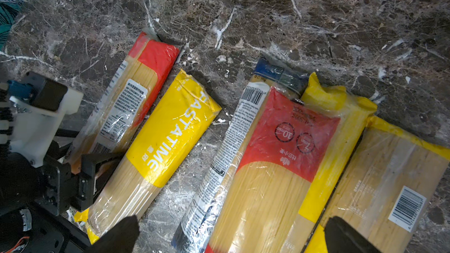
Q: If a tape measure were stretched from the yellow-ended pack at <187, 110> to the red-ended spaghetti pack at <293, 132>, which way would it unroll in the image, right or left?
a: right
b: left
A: a: right
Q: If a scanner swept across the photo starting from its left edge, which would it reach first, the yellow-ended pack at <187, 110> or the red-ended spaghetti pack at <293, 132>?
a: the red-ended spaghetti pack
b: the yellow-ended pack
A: b: the yellow-ended pack
